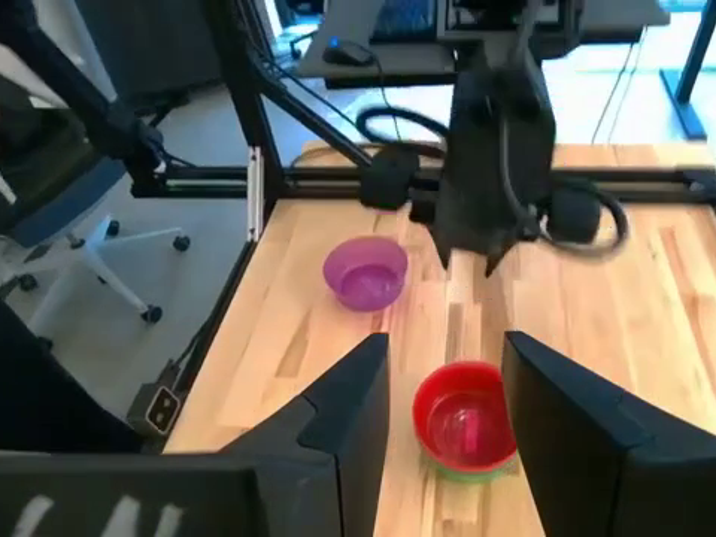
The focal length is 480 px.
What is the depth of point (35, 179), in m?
1.440
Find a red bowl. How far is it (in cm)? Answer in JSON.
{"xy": [461, 422], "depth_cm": 52.2}
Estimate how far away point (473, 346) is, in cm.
62.3
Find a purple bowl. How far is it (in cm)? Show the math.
Position in the image: (364, 266)
Endpoints: (324, 273), (404, 273)
Size in the image = 404 - 324 = 80 px
Actual size ~ 11.7 cm
Depth = focal length * actual size / size in the image = 480 * 11.7 / 80 = 70.2 cm
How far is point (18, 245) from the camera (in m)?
1.420
